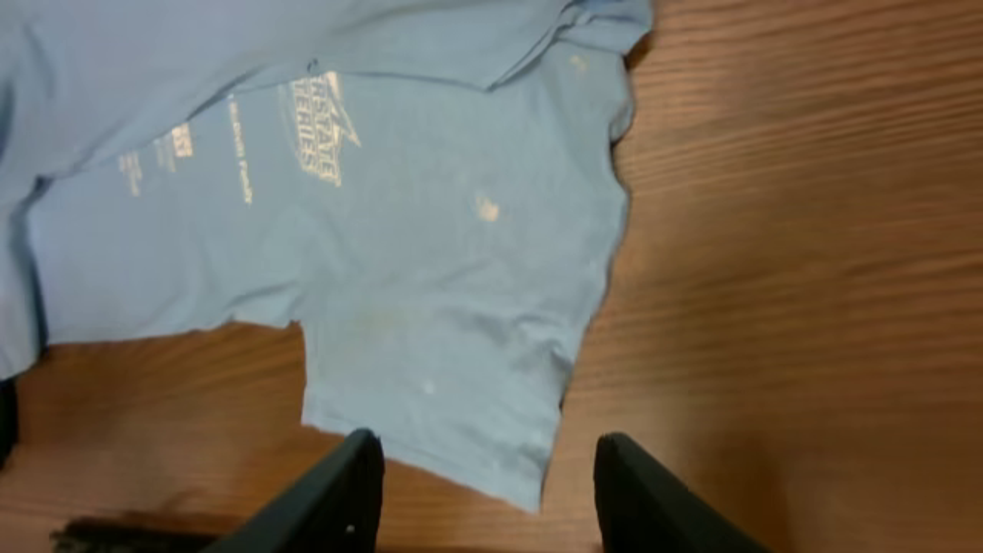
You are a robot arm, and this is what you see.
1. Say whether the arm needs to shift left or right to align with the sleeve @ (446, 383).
left
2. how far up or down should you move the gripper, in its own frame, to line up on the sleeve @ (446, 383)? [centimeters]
down by 15.6
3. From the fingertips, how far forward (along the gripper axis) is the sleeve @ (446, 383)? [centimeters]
23.1
